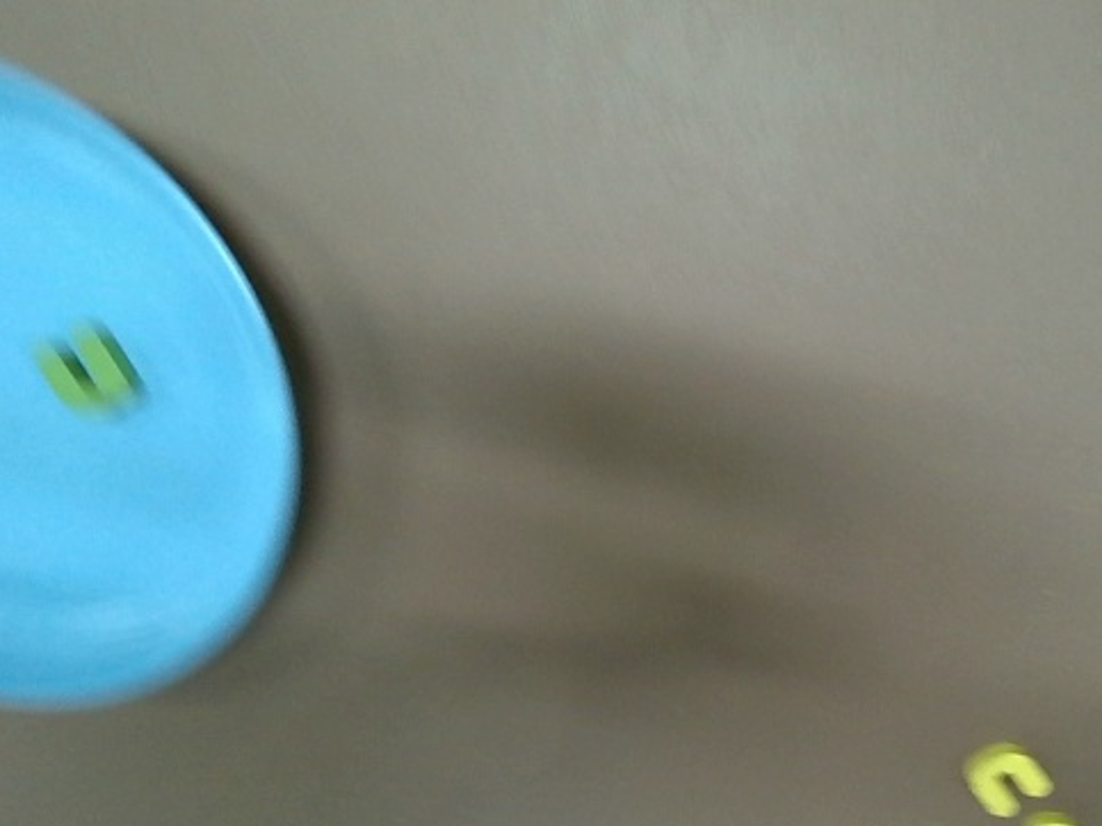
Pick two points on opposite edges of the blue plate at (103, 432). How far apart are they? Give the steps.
True size: about 18.6 cm
Edges: (103, 119), (103, 701)
Apparent size = 701 - 119 = 582 px
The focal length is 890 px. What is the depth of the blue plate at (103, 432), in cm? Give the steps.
Depth = focal length * true size / apparent size = 890 * 18.6 / 582 = 28.4 cm
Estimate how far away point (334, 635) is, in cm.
31.7
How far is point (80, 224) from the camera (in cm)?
26.6
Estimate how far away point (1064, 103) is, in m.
0.259
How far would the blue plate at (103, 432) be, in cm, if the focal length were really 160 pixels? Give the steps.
Depth = focal length * true size / apparent size = 160 * 18.6 / 582 = 5.1 cm
